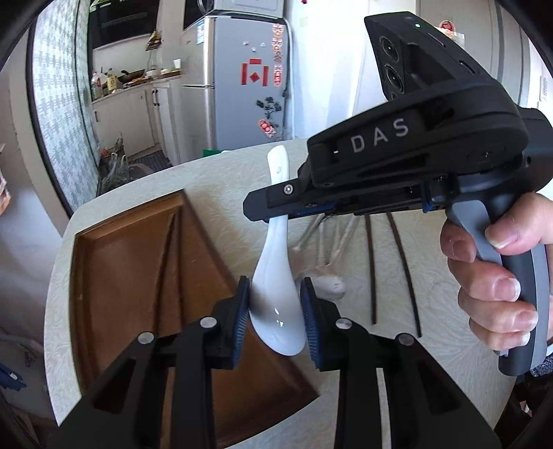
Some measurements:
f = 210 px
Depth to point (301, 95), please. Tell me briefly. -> The distance from the camera to point (301, 95) is 852 millimetres.
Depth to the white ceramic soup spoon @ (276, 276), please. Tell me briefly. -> The distance from the camera to the white ceramic soup spoon @ (276, 276) is 112 millimetres.
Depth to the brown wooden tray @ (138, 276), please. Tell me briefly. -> The distance from the camera to the brown wooden tray @ (138, 276) is 181 millimetres.
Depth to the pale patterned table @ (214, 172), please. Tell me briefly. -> The distance from the camera to the pale patterned table @ (214, 172) is 352 millimetres.
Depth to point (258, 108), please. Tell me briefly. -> The distance from the camera to point (258, 108) is 835 millimetres.
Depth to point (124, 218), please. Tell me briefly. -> The distance from the camera to point (124, 218) is 224 millimetres.
